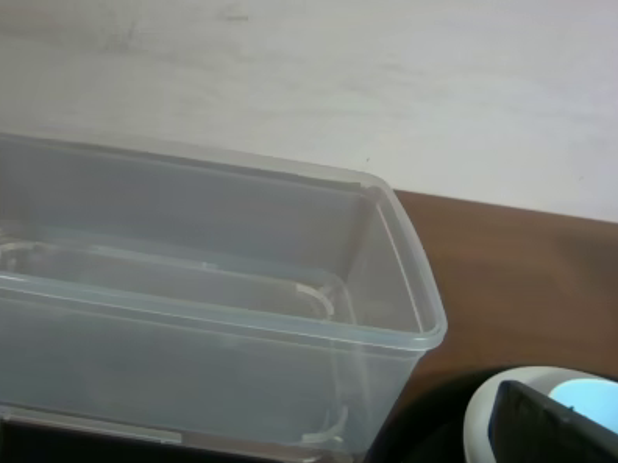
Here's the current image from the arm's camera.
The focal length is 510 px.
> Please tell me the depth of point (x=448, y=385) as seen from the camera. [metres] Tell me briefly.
0.357 metres or so.
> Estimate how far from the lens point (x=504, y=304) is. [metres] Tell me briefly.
Roughly 0.474 metres.
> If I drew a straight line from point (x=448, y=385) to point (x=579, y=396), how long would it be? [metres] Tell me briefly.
Straight line: 0.078 metres.
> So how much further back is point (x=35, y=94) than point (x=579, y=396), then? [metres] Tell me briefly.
Point (x=35, y=94) is 0.248 metres farther back.
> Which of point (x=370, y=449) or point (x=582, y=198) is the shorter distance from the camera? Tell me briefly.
I'd say point (x=370, y=449).
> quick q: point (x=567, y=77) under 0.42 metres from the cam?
No.
